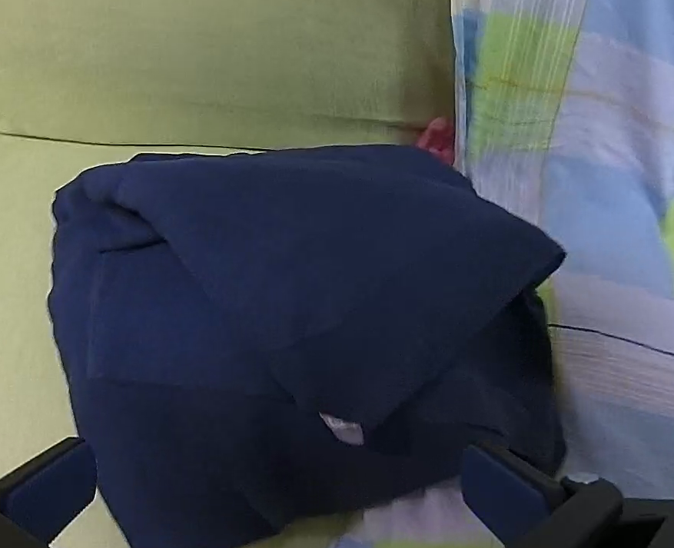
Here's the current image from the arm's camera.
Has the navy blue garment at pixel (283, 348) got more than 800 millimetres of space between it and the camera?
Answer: No
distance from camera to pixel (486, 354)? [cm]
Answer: 40.7 centimetres or so.
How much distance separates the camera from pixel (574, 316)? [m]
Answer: 0.465 metres, roughly.
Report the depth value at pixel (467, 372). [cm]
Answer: That's 38.9 centimetres.
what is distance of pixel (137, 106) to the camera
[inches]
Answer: 24.6 inches from the camera.
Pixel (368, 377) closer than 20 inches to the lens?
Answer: Yes
